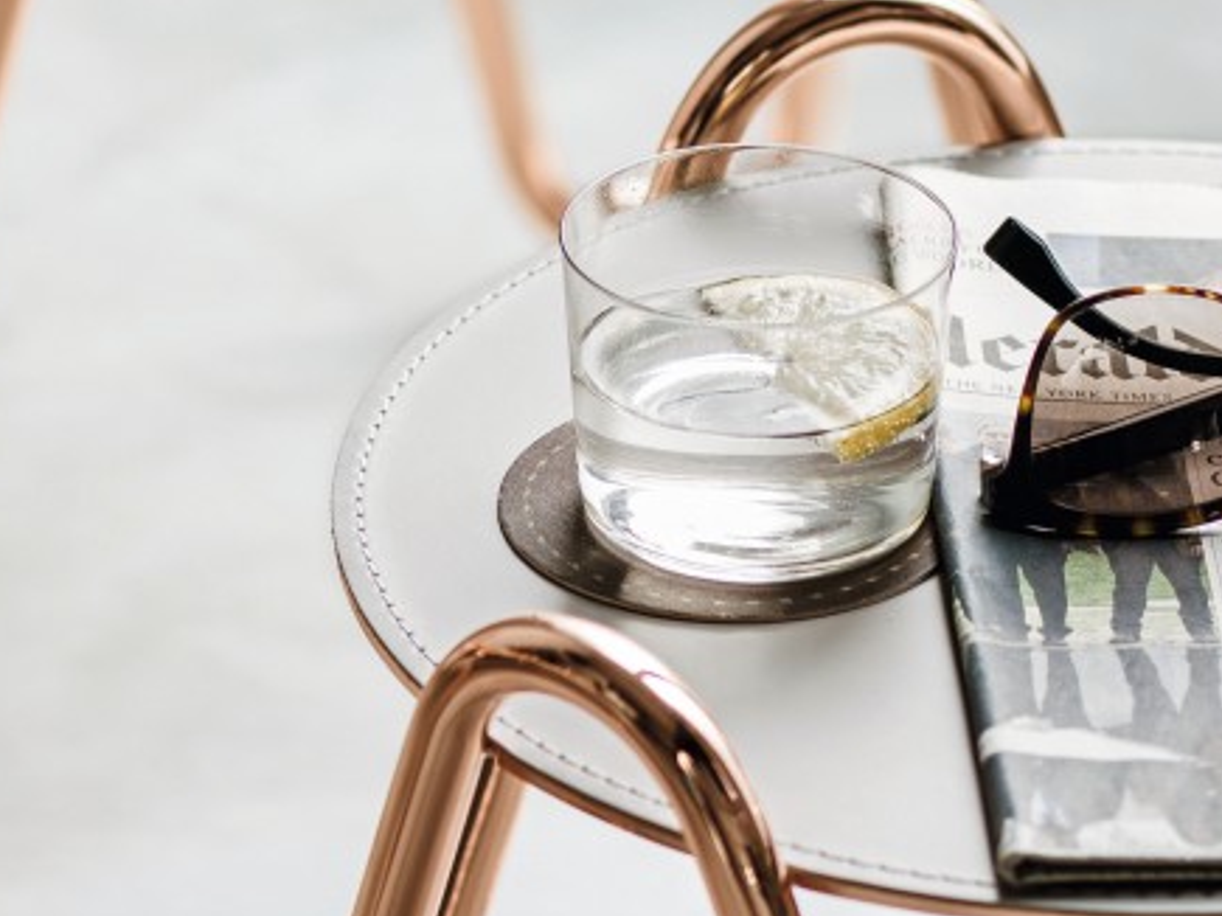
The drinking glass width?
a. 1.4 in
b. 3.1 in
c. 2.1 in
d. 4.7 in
b

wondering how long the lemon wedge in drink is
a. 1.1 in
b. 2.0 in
b

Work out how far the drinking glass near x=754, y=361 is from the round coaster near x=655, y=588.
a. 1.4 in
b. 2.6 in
b

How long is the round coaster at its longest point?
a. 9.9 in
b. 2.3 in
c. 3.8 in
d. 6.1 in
c

